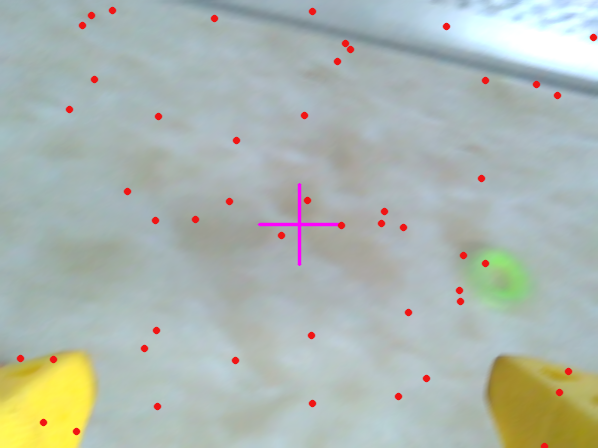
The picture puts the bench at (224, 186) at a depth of 29 cm.
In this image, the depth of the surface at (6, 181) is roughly 26 cm.
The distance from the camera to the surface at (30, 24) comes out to 33 cm.
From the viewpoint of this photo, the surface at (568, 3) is 40 cm away.
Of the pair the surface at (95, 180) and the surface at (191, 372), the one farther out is the surface at (95, 180).
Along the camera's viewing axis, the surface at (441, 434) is 24 cm out.
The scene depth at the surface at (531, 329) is 28 cm.
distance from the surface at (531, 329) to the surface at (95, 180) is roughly 33 cm
